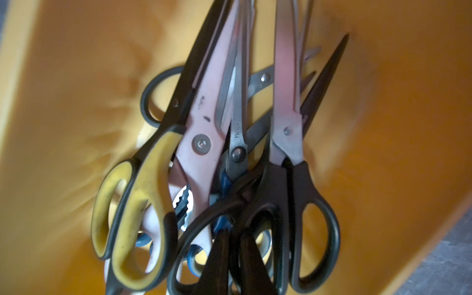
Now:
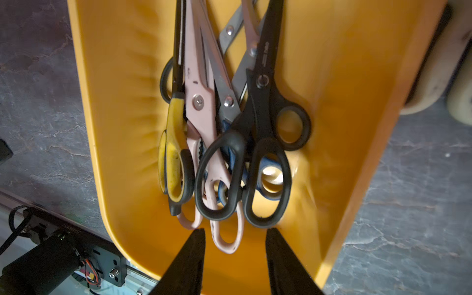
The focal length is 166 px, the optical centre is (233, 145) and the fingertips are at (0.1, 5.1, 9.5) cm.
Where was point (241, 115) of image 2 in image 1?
[254, 182]
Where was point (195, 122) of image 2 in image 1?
[187, 166]
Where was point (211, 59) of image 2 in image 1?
[235, 97]
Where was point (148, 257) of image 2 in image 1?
out of view
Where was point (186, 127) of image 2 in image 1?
[170, 167]
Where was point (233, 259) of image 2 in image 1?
out of view
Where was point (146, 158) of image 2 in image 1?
[80, 195]
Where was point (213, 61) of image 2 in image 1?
[237, 101]
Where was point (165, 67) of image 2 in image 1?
[161, 74]
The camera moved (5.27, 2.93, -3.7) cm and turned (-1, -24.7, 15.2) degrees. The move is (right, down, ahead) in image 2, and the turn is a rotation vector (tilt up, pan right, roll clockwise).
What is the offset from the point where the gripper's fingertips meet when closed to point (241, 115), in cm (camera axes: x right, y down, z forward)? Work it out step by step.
Match in image 1: (254, 182)
Lens distortion: small
Corrected for the turn = (254, 182) rotated by (1, 24.7, -15.2) degrees = (346, 167)
Shift in x = 346 - 241 = 105 px
Pixels from centre = 346 - 233 = 113 px
Depth = (focal length * move right - pixels from centre * move ahead) / shift = (166 * 5.27 - 113 * (-3.7)) / 105 = (874.82 - (-418.1)) / 105 = 1292.92 / 105 = 12.3 cm
Right of the camera = (x - centre x) * depth / focal length = (241 - 233) * 12.3 / 166 = 0.6 cm
Down from the camera = (y - centre y) * depth / focal length = (115 - 145) * 12.3 / 166 = -2.2 cm
From the fingertips = (right, down, depth) - fingertips = (0.6, -2.2, 12.3) - (0.1, 5.1, 9.5) = (0.5, -7.3, 2.8) cm
Would the fingertips close on that exact spot? no
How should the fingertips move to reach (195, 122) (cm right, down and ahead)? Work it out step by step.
Match in image 1: (187, 166)
Lens distortion: small
Corrected for the turn = (187, 166) rotated by (1, 24.7, -15.2) degrees = (266, 164)
Shift in x = 266 - 195 = 71 px
Pixels from centre = 266 - 233 = 33 px
Depth = (focal length * move right - pixels from centre * move ahead) / shift = (166 * 5.27 - 33 * (-3.7)) / 71 = (874.82 - (-122.1)) / 71 = 996.92 / 71 = 14.0 cm
Right of the camera = (x - centre x) * depth / focal length = (195 - 233) * 14.0 / 166 = -3.2 cm
Down from the camera = (y - centre y) * depth / focal length = (122 - 145) * 14.0 / 166 = -1.9 cm
From the fingertips = (right, down, depth) - fingertips = (-3.2, -1.9, 14.0) - (0.1, 5.1, 9.5) = (-3.3, -7.0, 4.5) cm
Would the fingertips close on that exact spot? no
